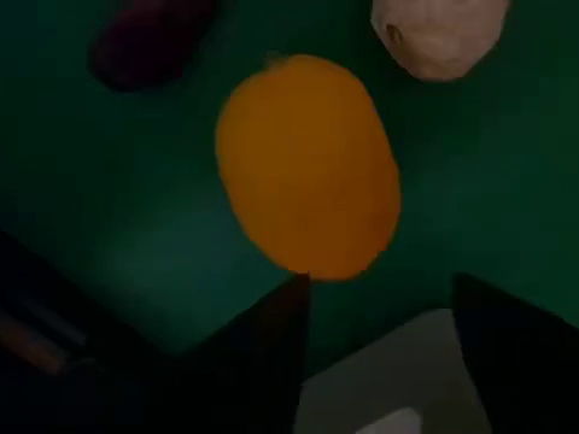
required end effector move to reach the orange citrus at x=308, y=163 = Left 2 centimeters, up 3 centimeters and forward 2 centimeters.
